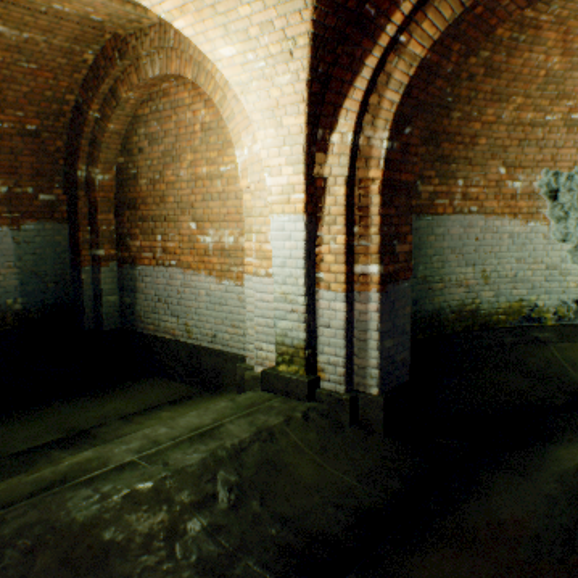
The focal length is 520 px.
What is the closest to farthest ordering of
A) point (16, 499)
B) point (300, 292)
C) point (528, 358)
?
point (16, 499), point (300, 292), point (528, 358)

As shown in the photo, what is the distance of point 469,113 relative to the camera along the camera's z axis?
6524 millimetres

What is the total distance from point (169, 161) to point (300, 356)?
360 centimetres

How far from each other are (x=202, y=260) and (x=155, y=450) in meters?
3.30

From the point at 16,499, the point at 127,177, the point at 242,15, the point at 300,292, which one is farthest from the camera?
the point at 127,177

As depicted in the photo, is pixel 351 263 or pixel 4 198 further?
pixel 4 198

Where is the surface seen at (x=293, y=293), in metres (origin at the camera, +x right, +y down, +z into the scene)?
(0.05, 0.05, 5.27)

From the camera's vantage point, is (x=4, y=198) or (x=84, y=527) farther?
(x=4, y=198)

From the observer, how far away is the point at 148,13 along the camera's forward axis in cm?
617

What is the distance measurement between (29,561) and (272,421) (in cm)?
225

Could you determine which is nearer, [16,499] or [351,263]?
[16,499]

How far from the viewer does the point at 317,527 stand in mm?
3667

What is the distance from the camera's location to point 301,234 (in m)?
5.10

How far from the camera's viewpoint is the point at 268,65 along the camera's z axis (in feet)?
15.6

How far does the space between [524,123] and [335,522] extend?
19.1 ft

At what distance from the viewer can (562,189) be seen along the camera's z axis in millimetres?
7380

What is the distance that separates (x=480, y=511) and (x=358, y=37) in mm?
4137

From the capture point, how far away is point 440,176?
6676 mm

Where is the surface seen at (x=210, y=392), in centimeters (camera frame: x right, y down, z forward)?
(-100, 131, 661)

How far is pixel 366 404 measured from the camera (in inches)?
200

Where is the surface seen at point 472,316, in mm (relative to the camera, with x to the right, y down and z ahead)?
(2637, 389, 7367)

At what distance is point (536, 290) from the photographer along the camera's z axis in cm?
762

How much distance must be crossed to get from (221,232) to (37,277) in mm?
3393
